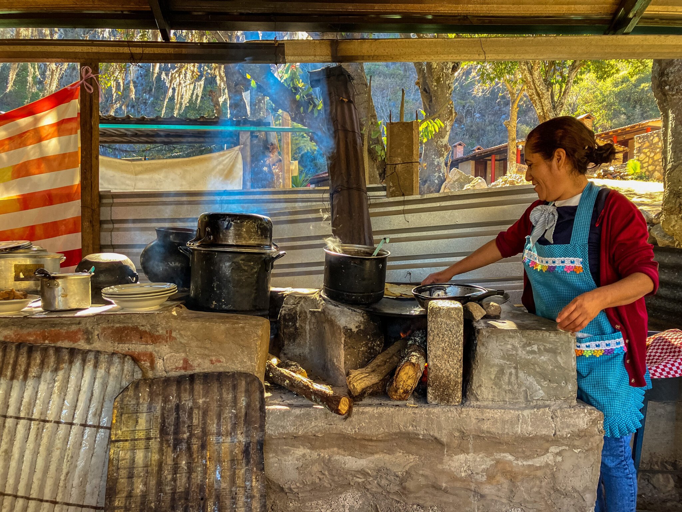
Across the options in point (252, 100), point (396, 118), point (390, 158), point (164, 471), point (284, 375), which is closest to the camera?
point (164, 471)

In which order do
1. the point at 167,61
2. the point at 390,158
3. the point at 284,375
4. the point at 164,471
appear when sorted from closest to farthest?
the point at 164,471 → the point at 284,375 → the point at 167,61 → the point at 390,158

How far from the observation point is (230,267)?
2723 millimetres

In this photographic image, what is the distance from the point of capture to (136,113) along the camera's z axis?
28688mm

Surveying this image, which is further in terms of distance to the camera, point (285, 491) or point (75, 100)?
point (75, 100)

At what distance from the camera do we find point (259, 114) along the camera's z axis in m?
19.8

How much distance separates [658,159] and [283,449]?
2001 centimetres

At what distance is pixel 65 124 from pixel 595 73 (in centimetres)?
1852

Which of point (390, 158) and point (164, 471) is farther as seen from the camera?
point (390, 158)

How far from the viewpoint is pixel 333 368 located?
9.71ft

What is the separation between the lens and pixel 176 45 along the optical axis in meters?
3.59

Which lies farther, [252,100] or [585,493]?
[252,100]

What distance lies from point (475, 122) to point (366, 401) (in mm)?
45162

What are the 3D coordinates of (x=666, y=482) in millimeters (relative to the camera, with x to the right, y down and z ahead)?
(2622, 1824, 3566)

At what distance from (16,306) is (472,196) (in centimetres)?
522

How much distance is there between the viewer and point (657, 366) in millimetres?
2836

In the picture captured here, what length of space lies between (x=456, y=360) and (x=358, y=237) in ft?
5.99

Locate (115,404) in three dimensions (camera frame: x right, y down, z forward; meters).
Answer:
(-1.18, 0.77, 2.31)

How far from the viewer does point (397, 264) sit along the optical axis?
6285mm

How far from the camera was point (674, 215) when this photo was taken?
6.19m

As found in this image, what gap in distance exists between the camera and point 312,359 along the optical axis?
3260 mm

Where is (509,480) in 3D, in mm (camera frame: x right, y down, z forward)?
(944, 1259, 2484)

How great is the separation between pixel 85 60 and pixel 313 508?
4122mm
